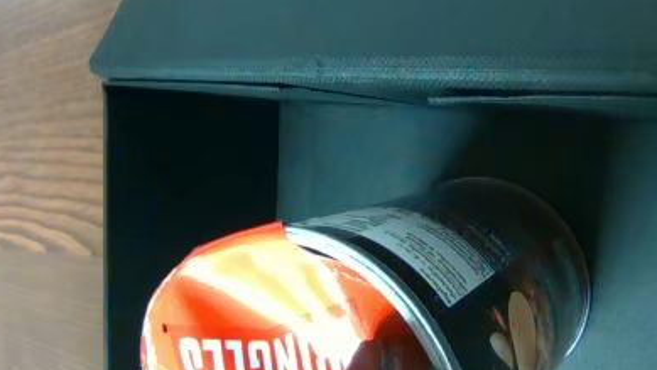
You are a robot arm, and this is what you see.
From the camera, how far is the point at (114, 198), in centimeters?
About 17.8 centimeters
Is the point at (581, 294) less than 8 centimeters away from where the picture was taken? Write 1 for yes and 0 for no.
0
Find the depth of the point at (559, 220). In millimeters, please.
About 156 millimeters
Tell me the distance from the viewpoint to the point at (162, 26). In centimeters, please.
About 15.8 centimeters
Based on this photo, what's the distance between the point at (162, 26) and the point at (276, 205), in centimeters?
About 9.8 centimeters
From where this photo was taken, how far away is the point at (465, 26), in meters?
About 0.098 meters
